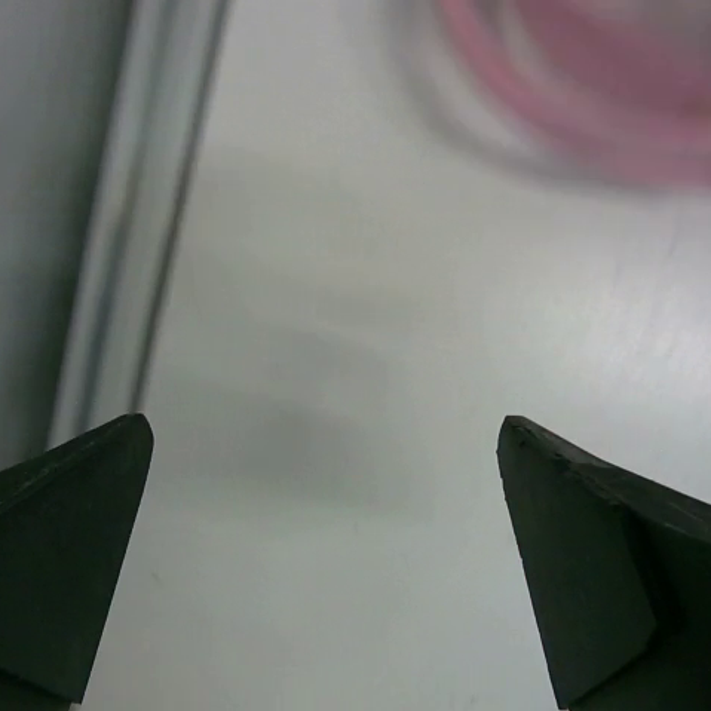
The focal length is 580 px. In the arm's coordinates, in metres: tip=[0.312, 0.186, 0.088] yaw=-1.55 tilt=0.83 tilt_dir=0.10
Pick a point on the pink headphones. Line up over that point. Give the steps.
Pink headphones: at (685, 119)
Where the gripper would land: (350, 392)
Gap right in the picture: about 0.124 m
Gap up in the picture: about 0.101 m
Picture right, in the arm's axes = (cos(yaw), sin(yaw)) = (cos(-1.55), sin(-1.55)) = (0.021, -1.000)
Picture up, in the arm's axes = (-sin(yaw), cos(yaw)) = (1.000, 0.021)
Move = gap right * picture right + gap up * picture up = 0.124 * (0.021, -1.000) + 0.101 * (1.000, 0.021) = (0.104, -0.122) m
Goal = tip + move = (0.312, 0.186) + (0.104, -0.122) = (0.416, 0.064) m
Distance to move = sqrt(0.104^2 + (-0.122)^2) = 0.160 m
Lined up to begin with (within 0.02 m)? 0.160 >= 0.02, so no
